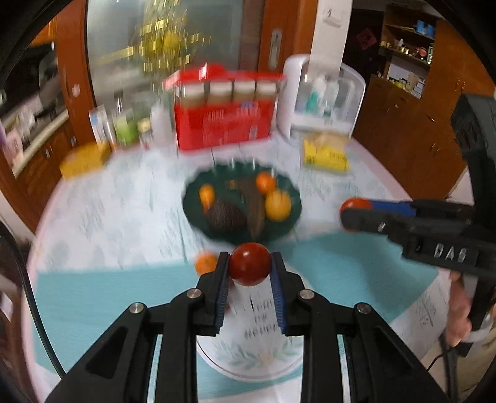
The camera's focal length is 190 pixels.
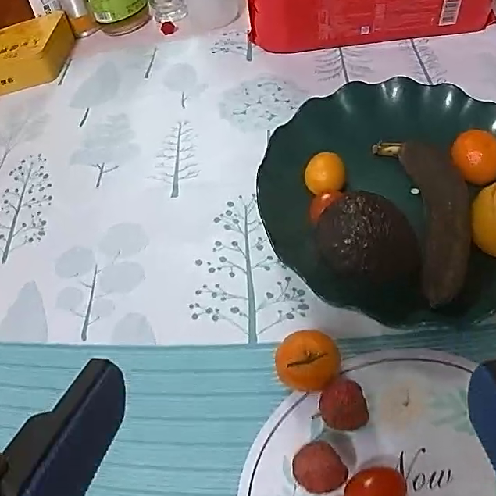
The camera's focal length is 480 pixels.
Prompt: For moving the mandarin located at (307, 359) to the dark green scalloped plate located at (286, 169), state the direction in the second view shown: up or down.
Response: up

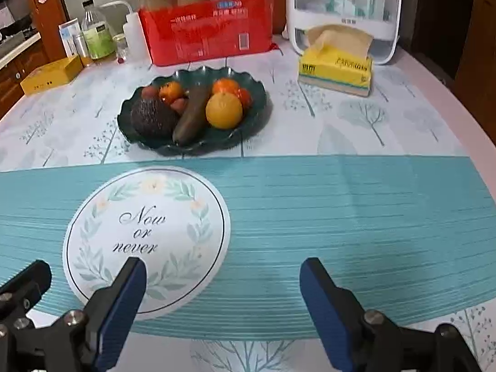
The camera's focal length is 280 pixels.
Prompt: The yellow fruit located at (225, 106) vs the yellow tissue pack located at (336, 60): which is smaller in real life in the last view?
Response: yellow fruit

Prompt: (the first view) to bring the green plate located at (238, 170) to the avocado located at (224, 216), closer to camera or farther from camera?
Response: closer

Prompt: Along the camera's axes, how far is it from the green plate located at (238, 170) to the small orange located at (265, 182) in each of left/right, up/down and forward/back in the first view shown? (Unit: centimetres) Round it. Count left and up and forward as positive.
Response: (-6, -4, -6)

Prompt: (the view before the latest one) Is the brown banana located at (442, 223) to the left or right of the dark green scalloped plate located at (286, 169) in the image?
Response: right

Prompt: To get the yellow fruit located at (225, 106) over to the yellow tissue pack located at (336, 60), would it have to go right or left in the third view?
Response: right

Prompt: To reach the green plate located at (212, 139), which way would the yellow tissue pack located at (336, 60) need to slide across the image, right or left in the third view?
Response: left

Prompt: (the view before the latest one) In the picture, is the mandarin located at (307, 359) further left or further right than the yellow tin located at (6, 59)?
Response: right

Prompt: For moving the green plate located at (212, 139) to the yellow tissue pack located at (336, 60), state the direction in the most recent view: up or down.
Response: up

